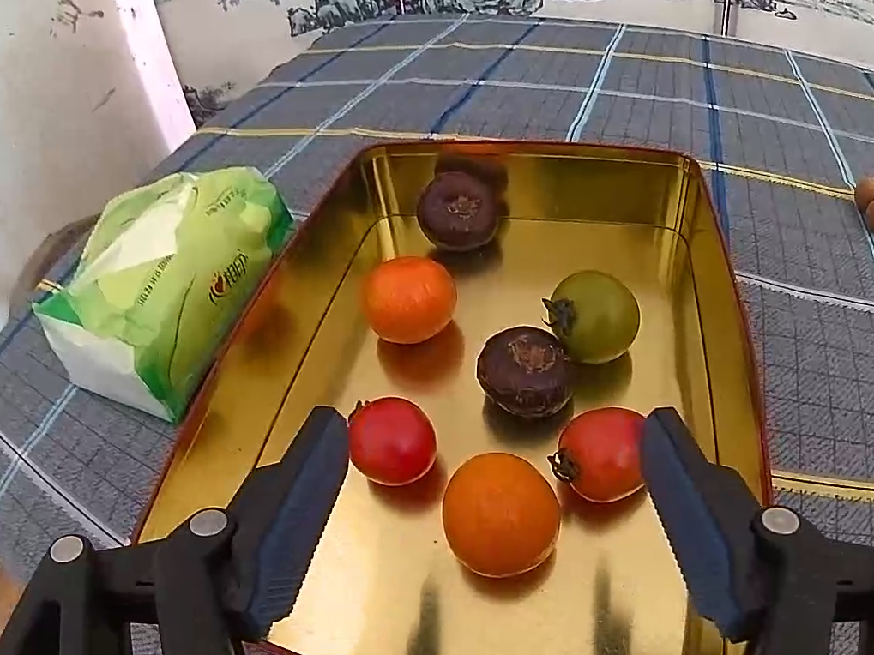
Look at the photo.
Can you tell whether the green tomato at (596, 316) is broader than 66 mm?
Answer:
no
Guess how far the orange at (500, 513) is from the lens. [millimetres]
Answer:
Estimated at 139 mm.
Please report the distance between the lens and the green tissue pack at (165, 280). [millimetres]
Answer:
191 mm, roughly.
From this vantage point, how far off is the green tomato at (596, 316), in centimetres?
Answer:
Maybe 19.5 cm.
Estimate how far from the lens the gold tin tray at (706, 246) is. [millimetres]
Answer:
Roughly 215 mm.
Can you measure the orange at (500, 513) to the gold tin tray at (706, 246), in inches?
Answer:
Roughly 5.6 in in a straight line.
